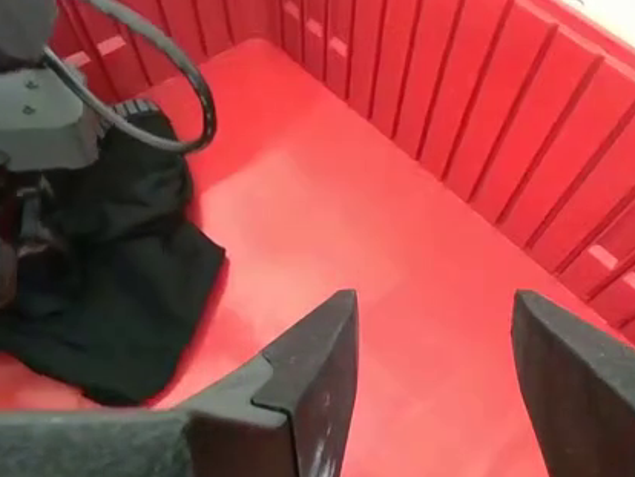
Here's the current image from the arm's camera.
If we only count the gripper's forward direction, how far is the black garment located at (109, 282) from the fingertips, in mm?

~212 mm

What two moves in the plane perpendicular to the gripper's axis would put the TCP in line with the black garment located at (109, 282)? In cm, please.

20.3 cm left / 10.0 cm down

